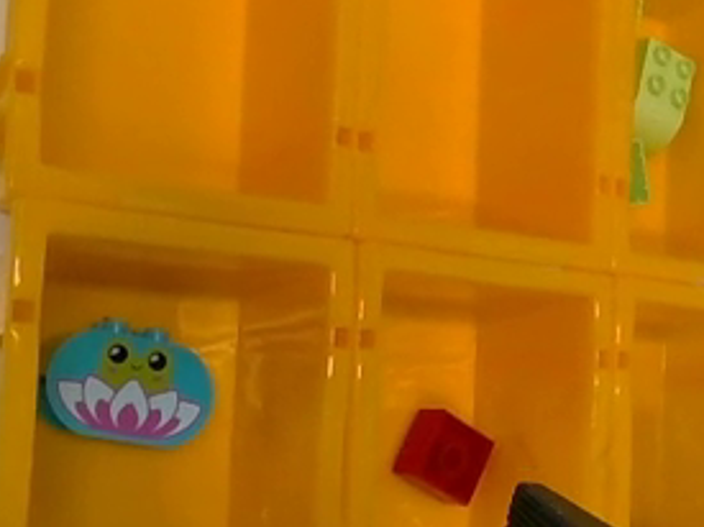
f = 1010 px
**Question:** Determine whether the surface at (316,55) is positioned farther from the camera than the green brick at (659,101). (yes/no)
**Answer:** no

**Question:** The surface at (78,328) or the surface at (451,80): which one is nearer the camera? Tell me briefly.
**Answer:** Closer: the surface at (78,328)

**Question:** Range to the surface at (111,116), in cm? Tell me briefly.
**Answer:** Around 39.1 centimeters.

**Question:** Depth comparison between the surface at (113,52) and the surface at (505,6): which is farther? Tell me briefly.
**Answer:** The surface at (505,6) is farther.

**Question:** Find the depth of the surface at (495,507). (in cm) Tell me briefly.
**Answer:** It's roughly 44.0 centimeters from the lens.

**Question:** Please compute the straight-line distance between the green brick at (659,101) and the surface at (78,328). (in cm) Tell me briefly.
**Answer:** It's about 30.7 centimeters.

